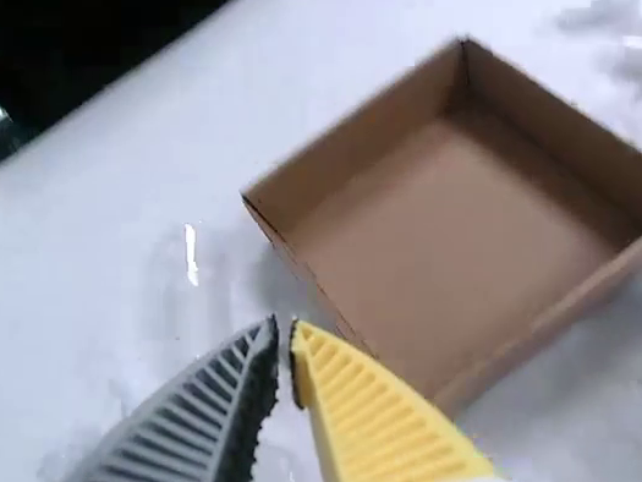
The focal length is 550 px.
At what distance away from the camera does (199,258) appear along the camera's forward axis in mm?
374

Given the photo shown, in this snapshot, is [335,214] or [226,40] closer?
[335,214]

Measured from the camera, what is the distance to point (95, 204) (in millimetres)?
429

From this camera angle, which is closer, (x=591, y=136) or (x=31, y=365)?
(x=591, y=136)

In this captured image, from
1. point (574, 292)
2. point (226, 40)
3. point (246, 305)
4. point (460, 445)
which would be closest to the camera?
point (460, 445)

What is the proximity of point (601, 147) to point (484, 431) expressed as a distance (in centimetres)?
15.5

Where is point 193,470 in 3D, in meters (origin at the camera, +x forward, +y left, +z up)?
(0.085, 0.019, -0.035)

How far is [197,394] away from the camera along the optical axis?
10.0 cm

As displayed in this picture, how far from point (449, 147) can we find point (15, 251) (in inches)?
13.25

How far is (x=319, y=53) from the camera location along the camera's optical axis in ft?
1.45

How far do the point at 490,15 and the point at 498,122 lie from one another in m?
0.11

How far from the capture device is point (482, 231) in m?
0.32

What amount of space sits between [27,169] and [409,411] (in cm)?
47.3

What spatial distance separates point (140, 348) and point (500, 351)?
224 mm

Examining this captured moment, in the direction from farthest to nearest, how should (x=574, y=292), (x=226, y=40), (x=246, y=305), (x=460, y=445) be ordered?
(x=226, y=40) → (x=246, y=305) → (x=574, y=292) → (x=460, y=445)

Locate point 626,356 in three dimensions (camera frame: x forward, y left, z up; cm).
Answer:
(27.3, -14.9, -5.6)

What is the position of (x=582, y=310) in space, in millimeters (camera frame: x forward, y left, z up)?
(272, -127, -34)

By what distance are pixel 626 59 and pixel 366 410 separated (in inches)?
13.73

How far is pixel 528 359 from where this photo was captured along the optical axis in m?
0.28

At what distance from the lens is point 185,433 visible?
91 millimetres

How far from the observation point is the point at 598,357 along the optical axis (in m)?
0.28

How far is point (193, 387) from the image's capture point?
10.2 centimetres

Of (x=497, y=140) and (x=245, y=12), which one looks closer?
(x=497, y=140)
